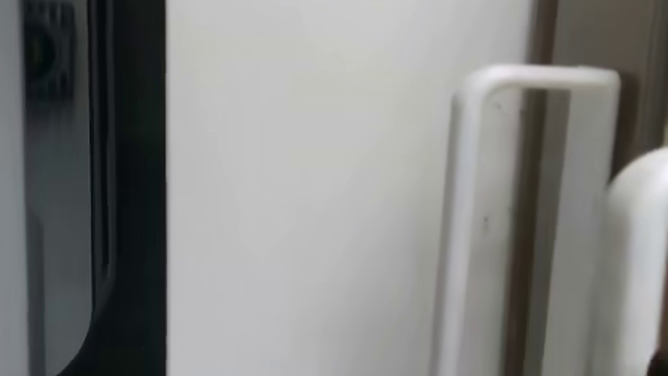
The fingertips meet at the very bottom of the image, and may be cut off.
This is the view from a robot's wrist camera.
Operator: In gripper-forward terms, how far away is the white handle @ (595, 88) from the tips?
Robot: Approx. 0.092 m
Operator: Gripper aimed at the white handle @ (595, 88), within 0.046 m?
Robot: No
